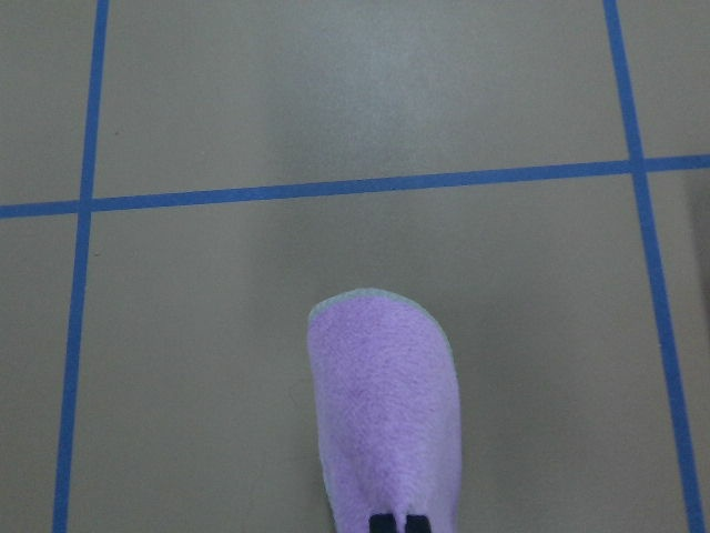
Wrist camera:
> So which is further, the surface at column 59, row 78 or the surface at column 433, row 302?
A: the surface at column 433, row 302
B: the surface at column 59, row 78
B
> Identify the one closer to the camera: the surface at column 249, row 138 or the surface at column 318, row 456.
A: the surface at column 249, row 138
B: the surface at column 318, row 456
B
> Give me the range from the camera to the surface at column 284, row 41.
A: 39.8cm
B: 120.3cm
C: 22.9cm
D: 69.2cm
A
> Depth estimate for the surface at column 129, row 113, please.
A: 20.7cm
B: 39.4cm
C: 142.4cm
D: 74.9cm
B
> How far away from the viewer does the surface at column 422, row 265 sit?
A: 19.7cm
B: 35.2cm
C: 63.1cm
B
